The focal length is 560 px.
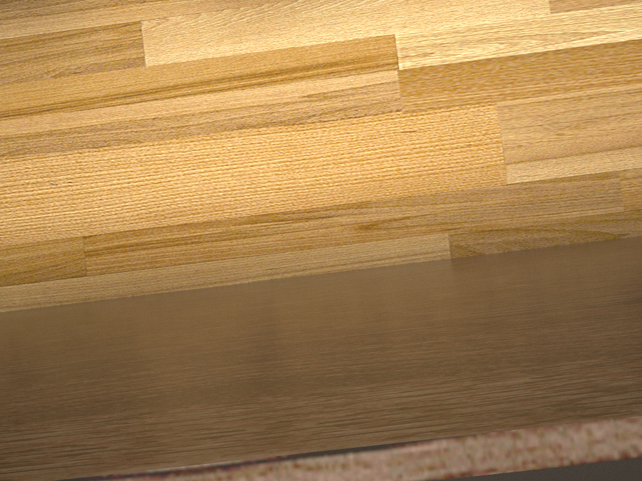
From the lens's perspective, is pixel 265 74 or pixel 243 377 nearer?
pixel 243 377

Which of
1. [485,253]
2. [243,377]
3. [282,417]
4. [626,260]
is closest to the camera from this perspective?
[282,417]

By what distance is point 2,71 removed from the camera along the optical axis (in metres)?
1.28

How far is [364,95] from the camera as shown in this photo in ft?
4.11

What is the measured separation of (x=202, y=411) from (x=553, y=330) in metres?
0.29

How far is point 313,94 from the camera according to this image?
4.12 ft

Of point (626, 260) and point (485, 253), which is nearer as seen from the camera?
point (626, 260)

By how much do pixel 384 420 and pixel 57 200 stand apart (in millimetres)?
1169

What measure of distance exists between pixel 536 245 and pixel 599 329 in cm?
84

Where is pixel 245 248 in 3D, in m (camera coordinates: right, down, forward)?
(-0.17, 0.07, 1.26)

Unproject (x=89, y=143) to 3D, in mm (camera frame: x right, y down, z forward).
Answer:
(-528, -168, 1270)

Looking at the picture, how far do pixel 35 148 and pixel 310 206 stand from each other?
2.11ft

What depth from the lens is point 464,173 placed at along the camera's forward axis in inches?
49.0

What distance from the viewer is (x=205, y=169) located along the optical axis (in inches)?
49.7

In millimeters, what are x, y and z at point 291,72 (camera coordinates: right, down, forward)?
(-66, -327, 1258)

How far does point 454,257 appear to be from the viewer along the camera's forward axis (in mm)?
1243

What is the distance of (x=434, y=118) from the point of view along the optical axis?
125cm

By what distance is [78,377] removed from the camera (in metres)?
0.49

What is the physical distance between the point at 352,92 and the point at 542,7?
0.46 metres

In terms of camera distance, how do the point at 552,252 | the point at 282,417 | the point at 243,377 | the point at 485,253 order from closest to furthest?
the point at 282,417, the point at 243,377, the point at 552,252, the point at 485,253

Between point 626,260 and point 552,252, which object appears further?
point 552,252

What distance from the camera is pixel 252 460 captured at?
0.27 m

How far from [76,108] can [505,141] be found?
0.98 m
